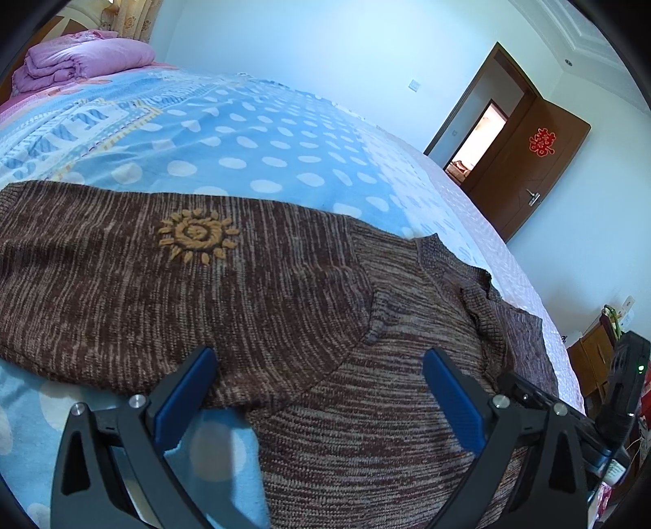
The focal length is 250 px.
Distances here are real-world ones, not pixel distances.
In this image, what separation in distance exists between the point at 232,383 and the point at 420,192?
467mm

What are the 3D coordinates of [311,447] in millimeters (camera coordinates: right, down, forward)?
(-3, 75, 93)

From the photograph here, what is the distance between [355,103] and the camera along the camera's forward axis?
162.8 centimetres

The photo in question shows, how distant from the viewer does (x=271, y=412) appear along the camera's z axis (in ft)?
0.321

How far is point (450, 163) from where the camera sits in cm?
352.1

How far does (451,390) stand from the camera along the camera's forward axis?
0.077 m

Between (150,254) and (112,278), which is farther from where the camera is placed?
(150,254)

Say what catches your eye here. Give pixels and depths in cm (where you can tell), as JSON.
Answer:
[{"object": "brown door", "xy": [525, 171]}, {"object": "blue polka-dot sheet", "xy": [252, 139], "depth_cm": 29.3}, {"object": "wooden bedside cabinet", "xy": [594, 358]}, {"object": "folded pink quilt", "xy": [86, 57]}, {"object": "brown marled knit sweater", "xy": [285, 285], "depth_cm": 15.0}]

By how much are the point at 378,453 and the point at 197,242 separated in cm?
15.9

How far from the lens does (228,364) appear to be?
0.348 feet

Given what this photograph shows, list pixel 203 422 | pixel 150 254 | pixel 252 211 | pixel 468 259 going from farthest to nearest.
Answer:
1. pixel 468 259
2. pixel 252 211
3. pixel 150 254
4. pixel 203 422

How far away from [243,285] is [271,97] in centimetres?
64.4

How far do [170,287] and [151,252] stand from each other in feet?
0.098

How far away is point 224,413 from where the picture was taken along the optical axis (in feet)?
0.305

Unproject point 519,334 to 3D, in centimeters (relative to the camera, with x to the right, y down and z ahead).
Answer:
(28.0, 7.8, 25.8)

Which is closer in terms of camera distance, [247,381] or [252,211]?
[247,381]

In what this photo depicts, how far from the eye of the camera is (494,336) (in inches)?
7.89

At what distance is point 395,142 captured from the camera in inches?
31.53
